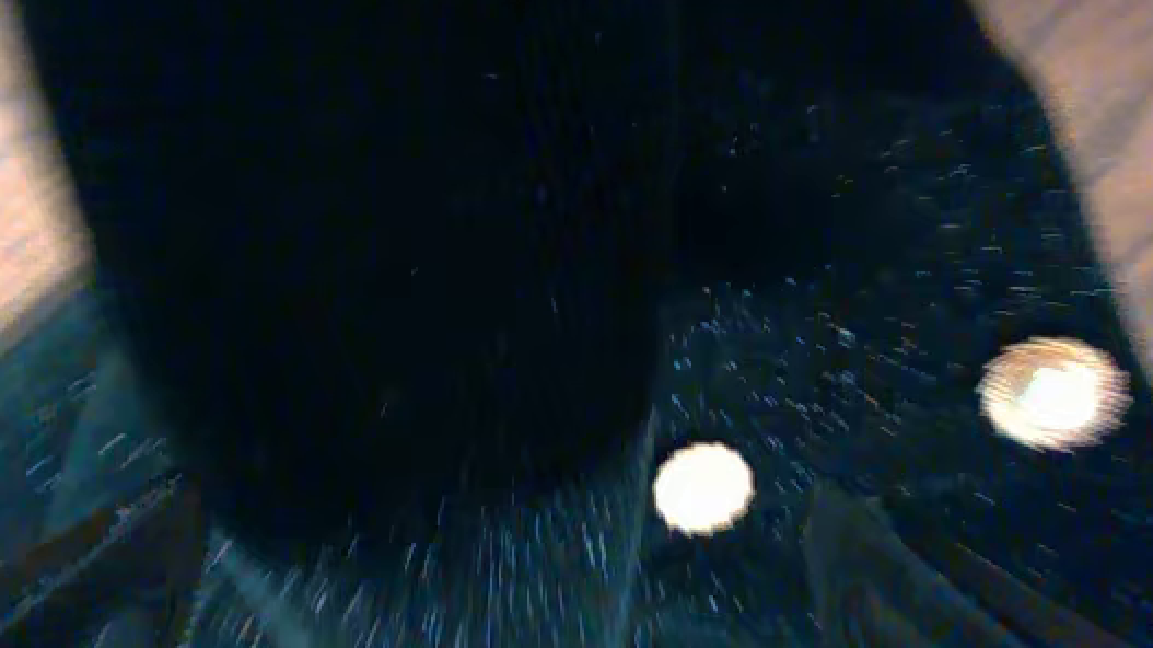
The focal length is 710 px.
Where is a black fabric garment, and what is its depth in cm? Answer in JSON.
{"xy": [567, 182], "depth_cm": 17.4}
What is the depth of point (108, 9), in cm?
18.5
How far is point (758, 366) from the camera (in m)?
0.17
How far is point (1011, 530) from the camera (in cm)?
16.9
